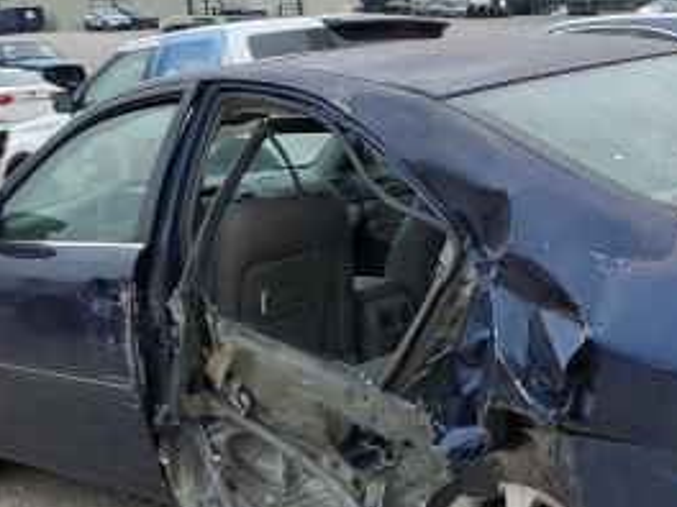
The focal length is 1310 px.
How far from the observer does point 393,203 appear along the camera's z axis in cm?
344

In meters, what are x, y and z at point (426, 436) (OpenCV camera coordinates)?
(0.21, 0.44, 3.11)

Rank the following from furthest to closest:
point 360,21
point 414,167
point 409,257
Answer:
point 360,21, point 409,257, point 414,167

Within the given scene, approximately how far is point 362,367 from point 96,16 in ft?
249

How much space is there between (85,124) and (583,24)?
980 centimetres

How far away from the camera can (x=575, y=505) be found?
2801 mm

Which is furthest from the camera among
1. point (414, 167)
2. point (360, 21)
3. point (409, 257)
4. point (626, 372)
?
point (360, 21)

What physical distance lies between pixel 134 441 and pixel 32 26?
71.8 m

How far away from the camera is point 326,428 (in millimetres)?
3617

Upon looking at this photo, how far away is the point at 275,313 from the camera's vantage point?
13.1 ft

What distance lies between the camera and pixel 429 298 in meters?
3.16

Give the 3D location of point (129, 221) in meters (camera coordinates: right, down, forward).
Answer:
(-0.62, -0.09, 4.09)

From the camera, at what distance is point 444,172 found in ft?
10.1

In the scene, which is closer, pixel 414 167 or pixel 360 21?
pixel 414 167

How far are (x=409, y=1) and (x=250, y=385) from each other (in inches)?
2681

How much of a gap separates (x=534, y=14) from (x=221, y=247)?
210 ft

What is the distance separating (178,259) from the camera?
12.7 ft

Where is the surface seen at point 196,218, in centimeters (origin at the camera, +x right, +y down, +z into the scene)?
(-41, -10, 394)

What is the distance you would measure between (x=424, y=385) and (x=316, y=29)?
6.08 meters

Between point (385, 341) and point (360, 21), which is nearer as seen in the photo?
point (385, 341)

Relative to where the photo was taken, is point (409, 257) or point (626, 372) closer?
point (626, 372)

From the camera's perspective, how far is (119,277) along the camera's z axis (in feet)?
13.1

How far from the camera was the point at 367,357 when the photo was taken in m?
4.08
